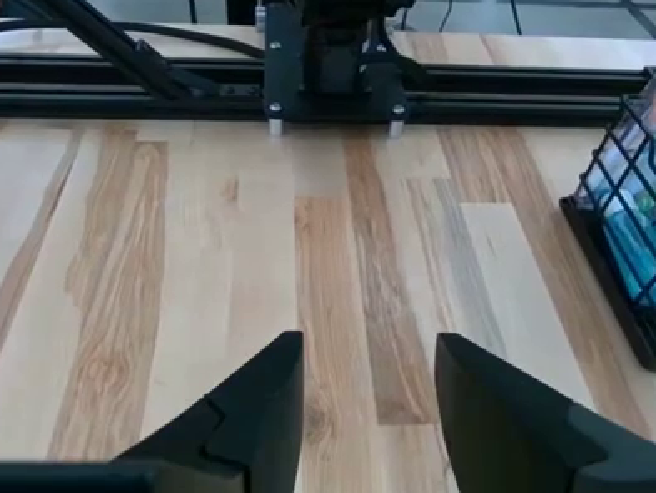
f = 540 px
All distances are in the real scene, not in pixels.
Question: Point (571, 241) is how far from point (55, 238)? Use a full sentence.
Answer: Measured in 3D, the distance from point (55, 238) to point (571, 241) is 37.9 centimeters.

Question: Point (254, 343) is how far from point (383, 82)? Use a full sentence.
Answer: Measured in 3D, the distance from point (383, 82) to point (254, 343) is 28.1 centimeters.

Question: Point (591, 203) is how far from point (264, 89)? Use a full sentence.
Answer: Measured in 3D, the distance from point (264, 89) to point (591, 203) is 28.3 centimeters.

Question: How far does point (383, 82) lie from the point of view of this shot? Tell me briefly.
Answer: Point (383, 82) lies at roughly 49.6 centimeters from the camera.

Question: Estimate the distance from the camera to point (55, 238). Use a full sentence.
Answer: From the viewpoint of this photo, point (55, 238) is 37.8 centimeters away.

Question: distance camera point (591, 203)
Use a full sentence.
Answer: The estimated depth of point (591, 203) from the camera is 40.6 centimeters.

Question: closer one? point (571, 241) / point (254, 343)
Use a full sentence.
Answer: Weighing point (571, 241) against point (254, 343) for camera distance, the nearer is point (254, 343).

